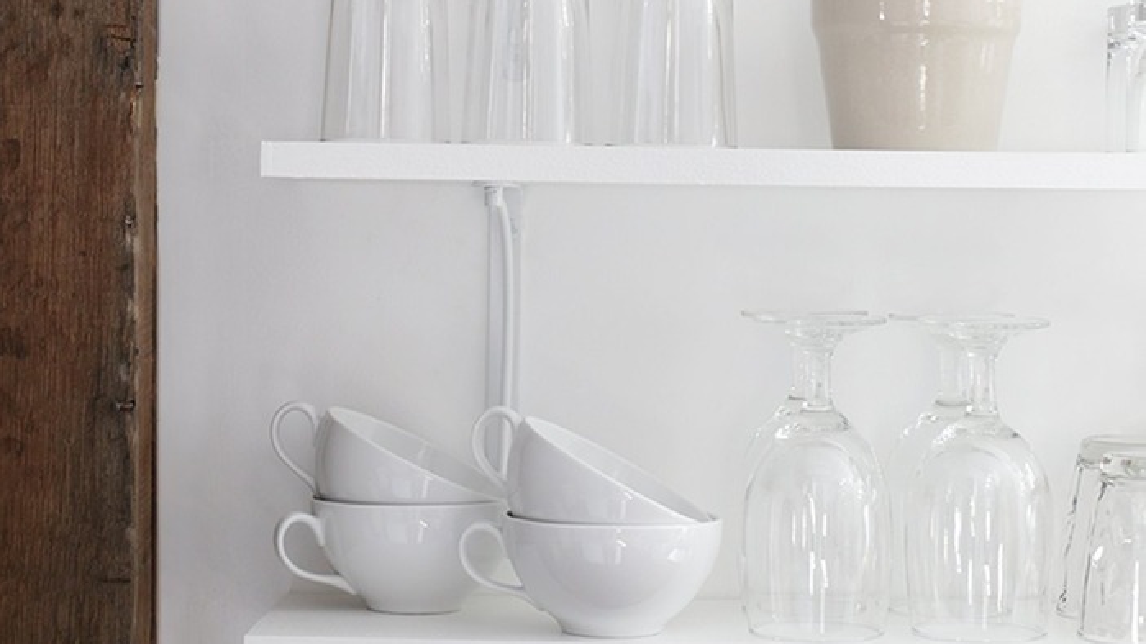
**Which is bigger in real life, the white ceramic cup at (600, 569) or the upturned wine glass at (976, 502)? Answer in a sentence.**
By real-world size, the winner out of the white ceramic cup at (600, 569) and the upturned wine glass at (976, 502) is the upturned wine glass.

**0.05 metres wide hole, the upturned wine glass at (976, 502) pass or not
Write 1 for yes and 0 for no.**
0

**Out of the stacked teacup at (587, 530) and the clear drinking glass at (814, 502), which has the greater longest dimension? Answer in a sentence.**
Judging true size, the larger of the stacked teacup at (587, 530) and the clear drinking glass at (814, 502) is the clear drinking glass.

